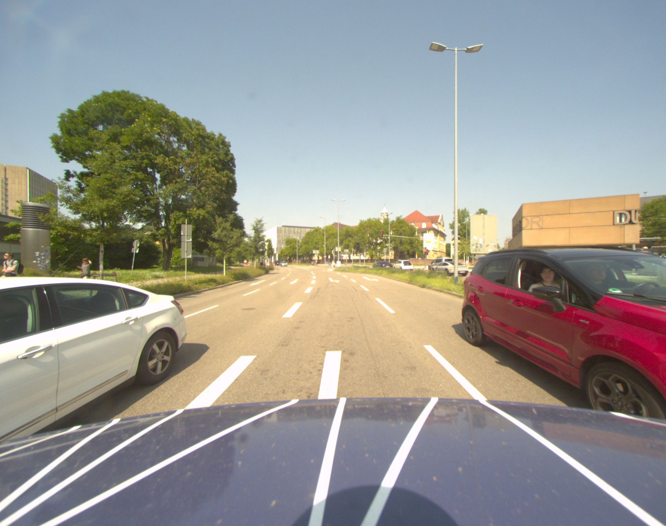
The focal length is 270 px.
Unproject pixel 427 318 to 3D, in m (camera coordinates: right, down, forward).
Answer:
(2.64, 1.53, 7.41)

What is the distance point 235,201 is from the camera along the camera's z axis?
34.6 m

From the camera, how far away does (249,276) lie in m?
25.7

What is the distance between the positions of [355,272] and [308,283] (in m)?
12.4

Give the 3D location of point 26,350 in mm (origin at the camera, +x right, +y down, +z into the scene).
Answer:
(-2493, 716, 2301)

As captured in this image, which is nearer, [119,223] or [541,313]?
[541,313]

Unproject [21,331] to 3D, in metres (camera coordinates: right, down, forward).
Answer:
(-2.58, 0.57, 2.35)

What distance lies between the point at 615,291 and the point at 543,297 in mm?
915

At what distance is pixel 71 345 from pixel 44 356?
0.80 feet

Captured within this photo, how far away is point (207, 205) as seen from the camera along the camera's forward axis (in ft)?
94.3

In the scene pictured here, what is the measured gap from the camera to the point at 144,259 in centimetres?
3682

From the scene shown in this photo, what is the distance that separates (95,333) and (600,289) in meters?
5.78

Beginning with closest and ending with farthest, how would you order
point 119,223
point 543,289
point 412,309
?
point 543,289 → point 412,309 → point 119,223

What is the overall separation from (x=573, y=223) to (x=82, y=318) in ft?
119

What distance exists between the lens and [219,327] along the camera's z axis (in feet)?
24.0

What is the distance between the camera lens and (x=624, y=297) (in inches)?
128

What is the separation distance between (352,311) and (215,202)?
27.9 m

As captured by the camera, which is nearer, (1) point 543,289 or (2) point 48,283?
(1) point 543,289

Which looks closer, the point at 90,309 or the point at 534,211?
the point at 90,309

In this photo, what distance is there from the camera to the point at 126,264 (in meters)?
36.7

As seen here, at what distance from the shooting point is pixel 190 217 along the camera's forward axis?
2914cm

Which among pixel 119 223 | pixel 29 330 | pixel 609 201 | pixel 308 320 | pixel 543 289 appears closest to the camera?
pixel 29 330

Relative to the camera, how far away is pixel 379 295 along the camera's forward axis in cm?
1255
